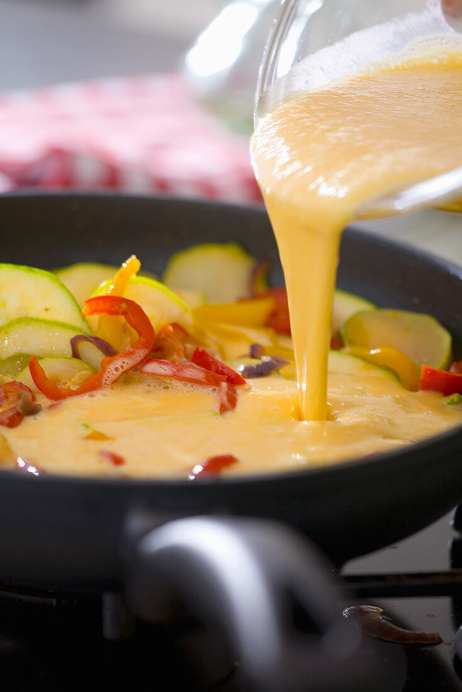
The red onion slice near 386,628 — real length in centimeters? -> Maybe 3.5 cm.
What's the z-distance of the zucchini slice near 401,334 from the camera in centimeters? -> Its depth is about 56.3 cm.
How far back from the lens is the red onion slice near 386,628 in centimeters? -> Its depth is about 41.3 cm.
Actual length of the zucchini slice near 401,334, please. I need it in centimeters. -> Best guess, 5.2 cm.
Between the red onion slice near 386,628 and the sliced vegetable near 108,362, what's the distance in centimeters? -> About 16.2 cm.
